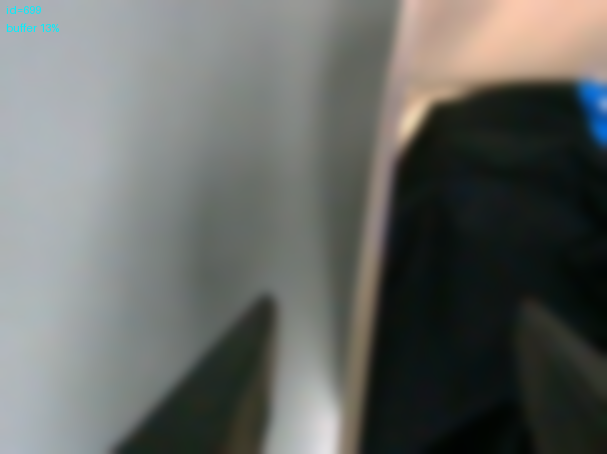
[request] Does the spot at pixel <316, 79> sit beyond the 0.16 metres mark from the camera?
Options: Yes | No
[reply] Yes
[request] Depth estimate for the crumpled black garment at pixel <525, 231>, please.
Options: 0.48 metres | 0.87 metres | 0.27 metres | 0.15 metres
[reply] 0.27 metres
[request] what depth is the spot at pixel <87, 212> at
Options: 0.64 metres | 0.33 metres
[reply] 0.33 metres
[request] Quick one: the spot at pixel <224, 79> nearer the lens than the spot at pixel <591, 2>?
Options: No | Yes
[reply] No
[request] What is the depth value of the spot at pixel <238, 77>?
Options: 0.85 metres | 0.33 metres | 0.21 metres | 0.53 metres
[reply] 0.33 metres
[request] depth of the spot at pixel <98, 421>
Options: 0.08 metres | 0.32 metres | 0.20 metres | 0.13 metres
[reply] 0.32 metres
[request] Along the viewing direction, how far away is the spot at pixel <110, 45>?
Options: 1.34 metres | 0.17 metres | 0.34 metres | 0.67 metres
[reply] 0.34 metres
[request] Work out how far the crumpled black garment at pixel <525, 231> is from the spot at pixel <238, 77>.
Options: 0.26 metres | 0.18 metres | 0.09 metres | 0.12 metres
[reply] 0.18 metres
